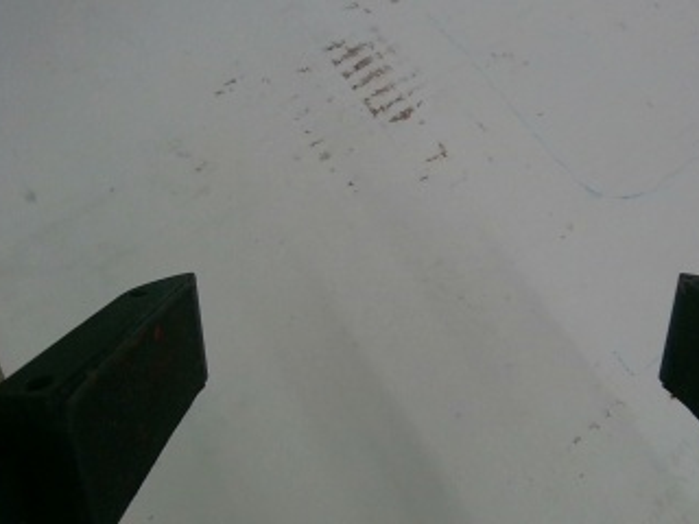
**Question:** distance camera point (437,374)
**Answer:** 227 mm, roughly.

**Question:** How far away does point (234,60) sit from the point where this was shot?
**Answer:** Somewhere near 295 mm.

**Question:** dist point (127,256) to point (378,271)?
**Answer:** Estimated: 127 mm.

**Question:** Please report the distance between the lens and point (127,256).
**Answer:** Close to 249 mm.

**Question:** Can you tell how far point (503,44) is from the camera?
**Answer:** Roughly 303 mm.

